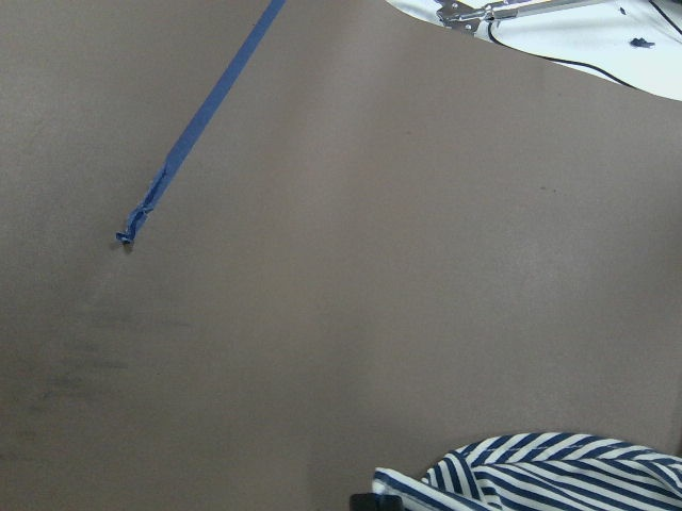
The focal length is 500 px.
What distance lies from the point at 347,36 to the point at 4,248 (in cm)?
25.6

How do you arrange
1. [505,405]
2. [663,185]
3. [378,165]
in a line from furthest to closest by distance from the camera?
1. [663,185]
2. [378,165]
3. [505,405]

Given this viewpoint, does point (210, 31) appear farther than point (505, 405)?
Yes

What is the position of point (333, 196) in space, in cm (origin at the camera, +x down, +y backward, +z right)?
(-3.6, -28.6, -0.5)

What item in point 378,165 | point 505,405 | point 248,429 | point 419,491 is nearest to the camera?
point 419,491

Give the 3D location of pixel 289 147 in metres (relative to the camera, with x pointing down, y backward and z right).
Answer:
(-0.067, -0.299, -0.031)

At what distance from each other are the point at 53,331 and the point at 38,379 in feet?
0.07

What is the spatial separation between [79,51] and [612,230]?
1.153 feet

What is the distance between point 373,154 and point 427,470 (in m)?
0.18

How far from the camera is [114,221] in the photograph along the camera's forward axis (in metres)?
0.26

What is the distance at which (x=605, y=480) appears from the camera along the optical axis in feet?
0.74

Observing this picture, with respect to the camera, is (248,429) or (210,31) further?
(210,31)

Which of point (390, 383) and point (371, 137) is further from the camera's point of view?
point (371, 137)

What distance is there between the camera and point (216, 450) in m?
0.21

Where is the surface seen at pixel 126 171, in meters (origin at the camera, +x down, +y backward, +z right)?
(-0.048, -0.275, -0.119)

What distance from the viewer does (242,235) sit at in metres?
0.27

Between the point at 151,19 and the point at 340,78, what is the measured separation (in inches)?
5.34

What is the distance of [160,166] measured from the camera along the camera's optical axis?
0.28 m

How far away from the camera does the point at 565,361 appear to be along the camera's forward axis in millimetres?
255

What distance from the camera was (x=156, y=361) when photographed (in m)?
0.23

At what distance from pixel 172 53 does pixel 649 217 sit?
0.32m

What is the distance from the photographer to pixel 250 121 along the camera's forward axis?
30.5 centimetres

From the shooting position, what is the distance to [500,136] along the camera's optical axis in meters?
0.33
